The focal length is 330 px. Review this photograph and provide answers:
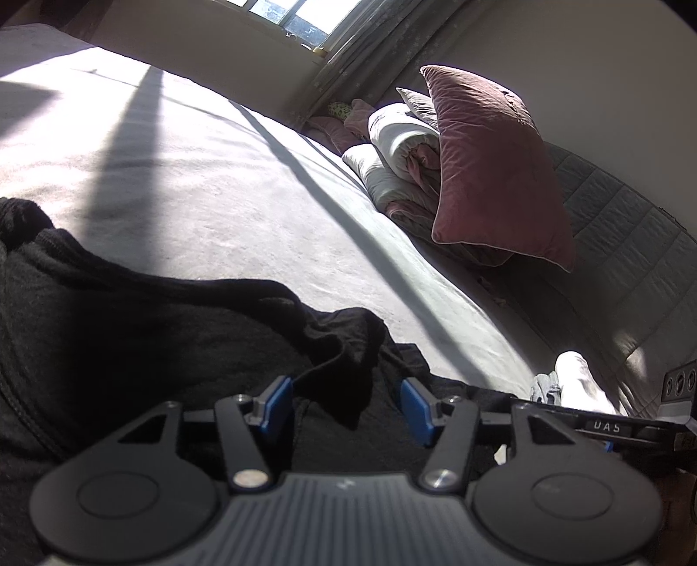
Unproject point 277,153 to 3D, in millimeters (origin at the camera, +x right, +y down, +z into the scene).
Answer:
(-146, -325, 625)

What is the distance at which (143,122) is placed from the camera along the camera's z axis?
1.049ft

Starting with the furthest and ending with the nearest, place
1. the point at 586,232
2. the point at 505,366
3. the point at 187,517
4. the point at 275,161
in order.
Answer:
the point at 586,232, the point at 275,161, the point at 505,366, the point at 187,517

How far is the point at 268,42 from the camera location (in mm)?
1549

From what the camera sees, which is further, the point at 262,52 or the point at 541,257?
the point at 262,52

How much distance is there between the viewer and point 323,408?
168 millimetres

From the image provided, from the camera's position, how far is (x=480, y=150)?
0.654 m

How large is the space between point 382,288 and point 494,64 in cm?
205.3

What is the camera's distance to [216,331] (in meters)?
0.159

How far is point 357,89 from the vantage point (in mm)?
1800

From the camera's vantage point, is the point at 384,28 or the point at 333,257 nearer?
the point at 333,257

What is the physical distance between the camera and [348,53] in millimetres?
1600

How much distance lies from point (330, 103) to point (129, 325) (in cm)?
213.9

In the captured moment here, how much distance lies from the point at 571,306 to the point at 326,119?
5.486 ft

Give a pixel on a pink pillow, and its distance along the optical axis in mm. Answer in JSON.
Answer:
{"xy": [492, 165], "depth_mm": 650}

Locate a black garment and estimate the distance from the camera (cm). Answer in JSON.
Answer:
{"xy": [130, 314], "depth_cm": 12.8}

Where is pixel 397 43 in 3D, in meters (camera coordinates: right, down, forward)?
(0.348, -1.787, 1.654)

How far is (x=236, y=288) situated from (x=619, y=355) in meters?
0.930

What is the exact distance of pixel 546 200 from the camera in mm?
668

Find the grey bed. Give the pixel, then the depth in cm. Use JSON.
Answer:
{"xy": [227, 183], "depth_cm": 32.7}

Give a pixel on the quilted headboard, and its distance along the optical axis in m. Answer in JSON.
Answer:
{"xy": [618, 243], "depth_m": 0.740}
